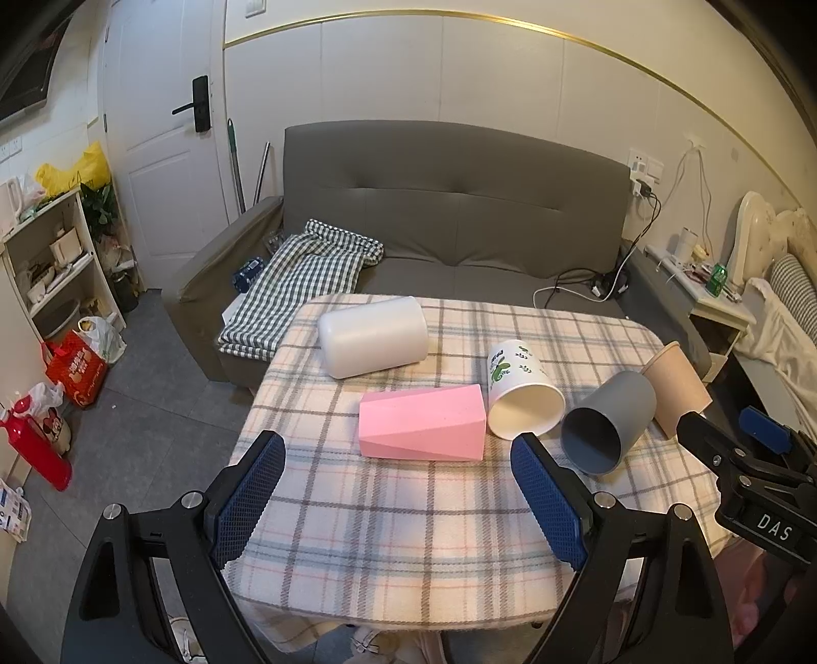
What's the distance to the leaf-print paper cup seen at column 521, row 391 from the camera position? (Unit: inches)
10.2 in.

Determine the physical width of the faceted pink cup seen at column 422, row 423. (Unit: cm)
5.7 cm.

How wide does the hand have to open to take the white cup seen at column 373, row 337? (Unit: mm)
69 mm.

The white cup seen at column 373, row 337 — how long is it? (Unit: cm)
10.5 cm.

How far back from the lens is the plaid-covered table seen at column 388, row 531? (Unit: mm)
211 mm.

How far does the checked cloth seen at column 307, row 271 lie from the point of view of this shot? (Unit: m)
0.785 m.

